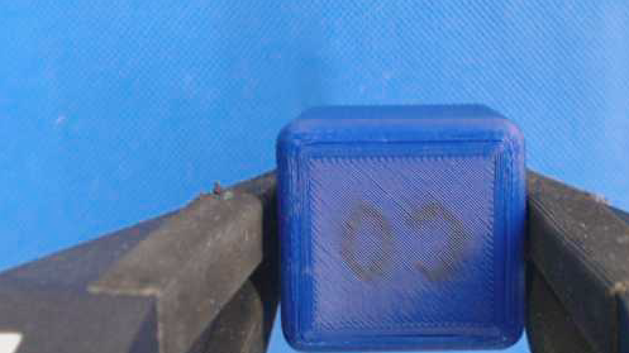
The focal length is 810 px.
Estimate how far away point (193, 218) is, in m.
0.12
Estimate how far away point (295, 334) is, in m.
0.12
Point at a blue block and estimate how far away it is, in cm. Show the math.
Position in the image: (400, 229)
Opposite edges: (278, 230), (522, 226)
Apparent size = √((522 - 278)² + (230 - 226)²) = 244 px
Actual size ≈ 3.8 cm
Depth = focal length · actual size / apparent size = 810 · 3.8 / 244 = 12.6 cm
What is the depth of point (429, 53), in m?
0.22
